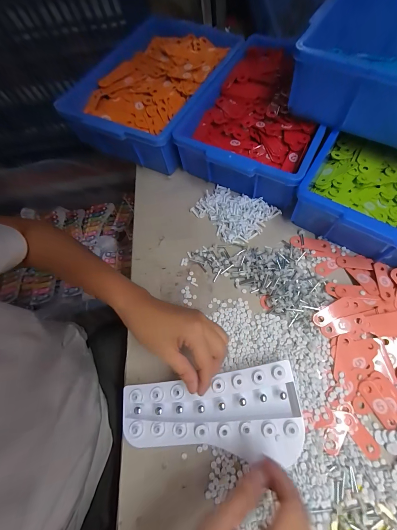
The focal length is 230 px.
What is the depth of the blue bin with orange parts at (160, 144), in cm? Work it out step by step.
Opposite edges: (179, 19), (110, 155)
Real size ~ 34.1 cm
Size in the image = sqrt((179 - 110)**2 + (155 - 19)**2) = 153 px
Depth = focal length * real size / size in the image = 230 * 34.1 / 153 = 51.3 cm
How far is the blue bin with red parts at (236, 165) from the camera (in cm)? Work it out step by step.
Opposite edges: (292, 40), (225, 187)
Real size ~ 32.9 cm
Size in the image = sqrt((292 - 225)**2 + (187 - 40)**2) = 162 px
Depth = focal length * real size / size in the image = 230 * 32.9 / 162 = 46.7 cm
